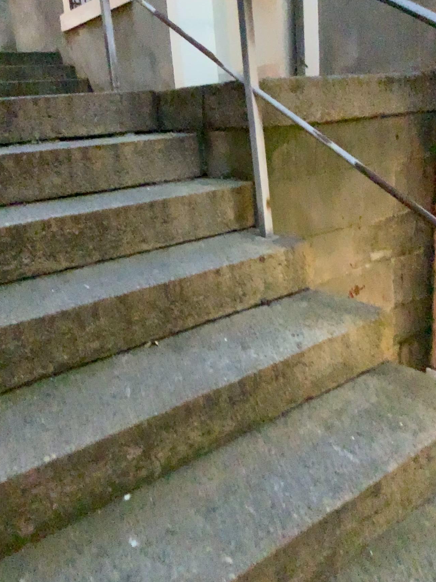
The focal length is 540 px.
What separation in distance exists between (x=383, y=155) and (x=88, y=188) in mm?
1275

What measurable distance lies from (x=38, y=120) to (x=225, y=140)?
73 cm

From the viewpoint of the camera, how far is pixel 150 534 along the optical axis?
3.39 feet

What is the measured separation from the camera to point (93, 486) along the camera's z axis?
1098mm

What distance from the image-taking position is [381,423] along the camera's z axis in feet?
4.44

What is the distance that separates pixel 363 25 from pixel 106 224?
1849mm

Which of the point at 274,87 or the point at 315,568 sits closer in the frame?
the point at 315,568

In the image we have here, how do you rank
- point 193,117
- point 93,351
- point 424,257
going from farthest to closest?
point 424,257
point 193,117
point 93,351

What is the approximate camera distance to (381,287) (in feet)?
8.27

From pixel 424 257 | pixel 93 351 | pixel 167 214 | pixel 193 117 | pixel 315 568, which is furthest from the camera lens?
pixel 424 257

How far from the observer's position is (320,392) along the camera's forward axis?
147 centimetres

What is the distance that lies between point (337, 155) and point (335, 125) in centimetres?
42

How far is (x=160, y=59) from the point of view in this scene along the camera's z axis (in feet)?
13.9

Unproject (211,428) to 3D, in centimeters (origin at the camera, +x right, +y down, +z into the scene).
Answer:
(-2, 32, 125)

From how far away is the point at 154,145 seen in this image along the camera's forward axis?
80.5 inches

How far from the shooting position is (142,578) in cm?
94

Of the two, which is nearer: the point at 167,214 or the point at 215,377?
the point at 215,377

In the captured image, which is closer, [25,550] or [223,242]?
[25,550]

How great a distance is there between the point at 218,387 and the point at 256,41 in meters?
2.97

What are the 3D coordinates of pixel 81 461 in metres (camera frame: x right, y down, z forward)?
(-0.27, 0.34, 1.07)

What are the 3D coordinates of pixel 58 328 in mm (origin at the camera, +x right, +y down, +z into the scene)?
(-388, 92, 1307)

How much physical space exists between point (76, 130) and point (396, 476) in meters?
1.74

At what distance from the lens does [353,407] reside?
143cm
